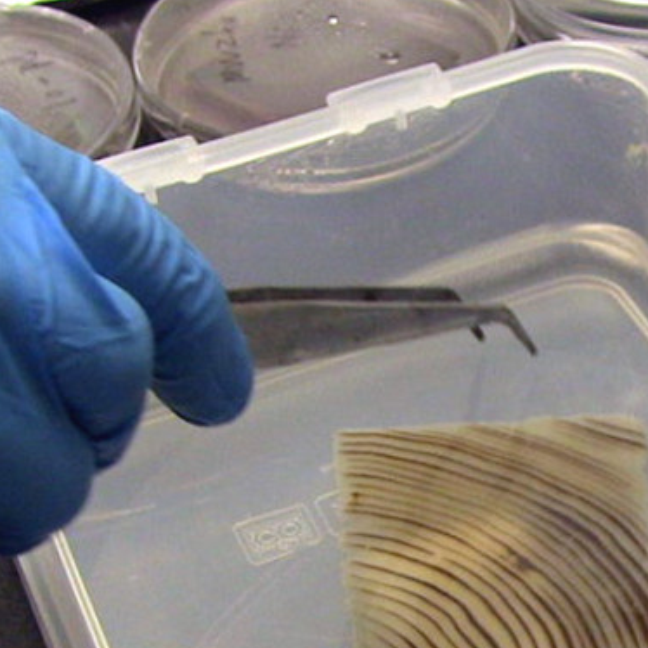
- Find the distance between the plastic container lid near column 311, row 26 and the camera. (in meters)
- roughly 0.504m
